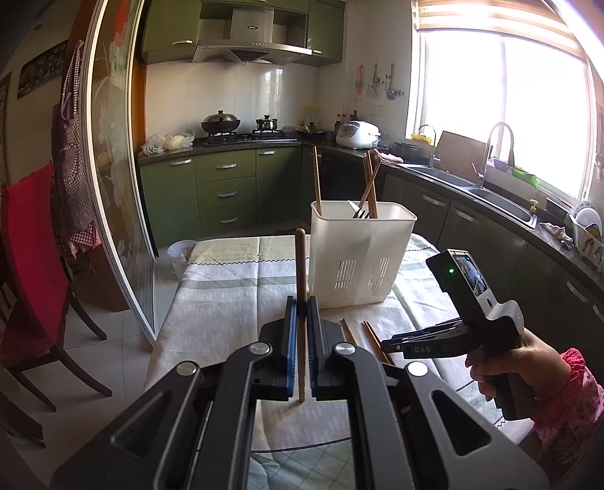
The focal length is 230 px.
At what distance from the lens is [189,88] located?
5.023 ft

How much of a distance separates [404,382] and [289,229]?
6.691 feet

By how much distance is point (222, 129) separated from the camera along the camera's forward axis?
1598mm

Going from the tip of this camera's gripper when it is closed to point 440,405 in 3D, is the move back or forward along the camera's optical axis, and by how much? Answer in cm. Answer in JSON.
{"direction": "back", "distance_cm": 8.1}

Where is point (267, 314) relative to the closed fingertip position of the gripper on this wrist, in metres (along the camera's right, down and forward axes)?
(-0.050, 0.069, 0.216)

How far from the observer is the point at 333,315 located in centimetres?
35.0

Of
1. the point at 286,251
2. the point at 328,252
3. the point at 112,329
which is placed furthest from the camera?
the point at 112,329

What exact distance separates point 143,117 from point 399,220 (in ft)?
7.033

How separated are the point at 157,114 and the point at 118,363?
1.925 metres

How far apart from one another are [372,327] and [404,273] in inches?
6.79

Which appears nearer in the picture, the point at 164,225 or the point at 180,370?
the point at 180,370

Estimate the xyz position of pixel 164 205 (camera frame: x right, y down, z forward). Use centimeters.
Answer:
(-100.0, -30.7, 147.9)

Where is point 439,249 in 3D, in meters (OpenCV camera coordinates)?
(0.659, 0.011, 0.959)

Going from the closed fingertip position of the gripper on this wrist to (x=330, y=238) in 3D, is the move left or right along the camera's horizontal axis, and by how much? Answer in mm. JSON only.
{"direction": "right", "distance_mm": 38}

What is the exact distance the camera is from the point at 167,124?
159.9 centimetres

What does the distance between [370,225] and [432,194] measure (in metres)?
0.854

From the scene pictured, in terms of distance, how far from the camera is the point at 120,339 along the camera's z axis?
3.115 feet

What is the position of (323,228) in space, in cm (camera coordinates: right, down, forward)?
(2.8, -2.3, 28.1)

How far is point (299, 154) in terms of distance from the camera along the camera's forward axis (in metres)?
1.814

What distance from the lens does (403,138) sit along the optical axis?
1543 millimetres

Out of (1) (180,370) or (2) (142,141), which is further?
(2) (142,141)

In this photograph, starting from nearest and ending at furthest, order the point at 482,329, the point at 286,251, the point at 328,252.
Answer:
1. the point at 482,329
2. the point at 328,252
3. the point at 286,251

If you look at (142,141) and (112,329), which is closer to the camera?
(112,329)

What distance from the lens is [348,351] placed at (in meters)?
0.075

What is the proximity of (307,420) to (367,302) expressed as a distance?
219 mm

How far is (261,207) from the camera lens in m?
1.911

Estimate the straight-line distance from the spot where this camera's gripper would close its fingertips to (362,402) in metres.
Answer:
0.082
